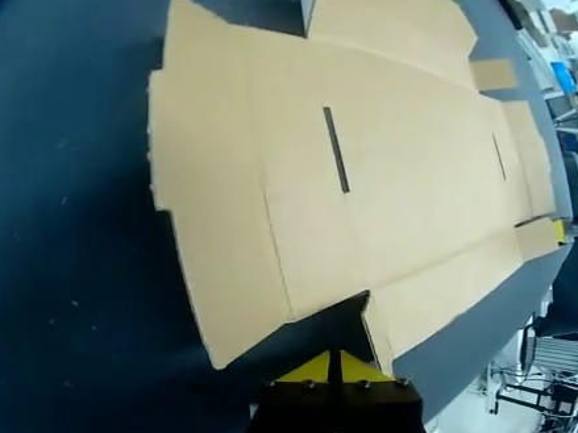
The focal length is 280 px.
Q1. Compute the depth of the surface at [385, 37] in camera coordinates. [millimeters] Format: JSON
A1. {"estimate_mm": 160}

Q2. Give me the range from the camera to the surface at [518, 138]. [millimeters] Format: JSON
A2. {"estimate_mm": 222}

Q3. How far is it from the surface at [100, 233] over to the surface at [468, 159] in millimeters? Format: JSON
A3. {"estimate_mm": 228}

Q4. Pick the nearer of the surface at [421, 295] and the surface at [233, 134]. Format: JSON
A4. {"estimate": "surface at [233, 134]"}

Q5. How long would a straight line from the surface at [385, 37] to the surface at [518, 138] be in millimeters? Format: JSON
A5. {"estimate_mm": 198}

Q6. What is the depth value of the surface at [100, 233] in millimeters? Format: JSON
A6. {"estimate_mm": 83}

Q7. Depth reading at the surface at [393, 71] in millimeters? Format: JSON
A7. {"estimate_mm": 155}

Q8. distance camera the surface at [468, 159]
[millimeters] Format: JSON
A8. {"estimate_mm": 177}

